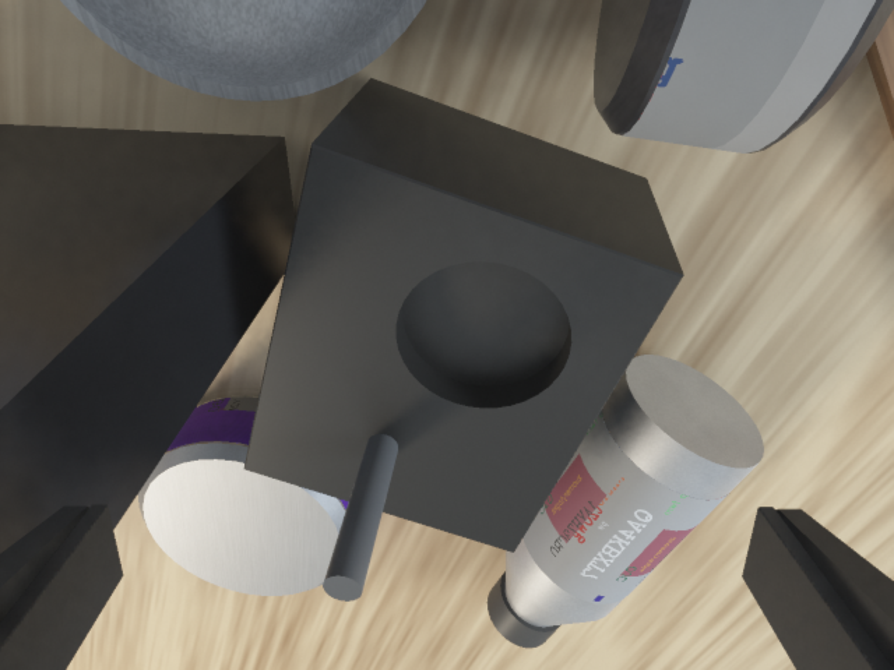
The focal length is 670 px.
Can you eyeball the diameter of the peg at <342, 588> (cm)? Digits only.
0.9
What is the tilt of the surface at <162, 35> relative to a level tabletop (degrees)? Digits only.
60
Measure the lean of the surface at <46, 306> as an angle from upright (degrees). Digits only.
0
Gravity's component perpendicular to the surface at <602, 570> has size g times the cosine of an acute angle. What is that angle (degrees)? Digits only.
4
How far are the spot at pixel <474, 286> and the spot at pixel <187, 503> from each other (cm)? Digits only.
15.2
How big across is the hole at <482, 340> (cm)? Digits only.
4.3
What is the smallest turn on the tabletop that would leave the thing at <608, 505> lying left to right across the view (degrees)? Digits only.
67
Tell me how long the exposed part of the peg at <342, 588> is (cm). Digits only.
4.6
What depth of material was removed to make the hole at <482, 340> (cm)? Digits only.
0.9
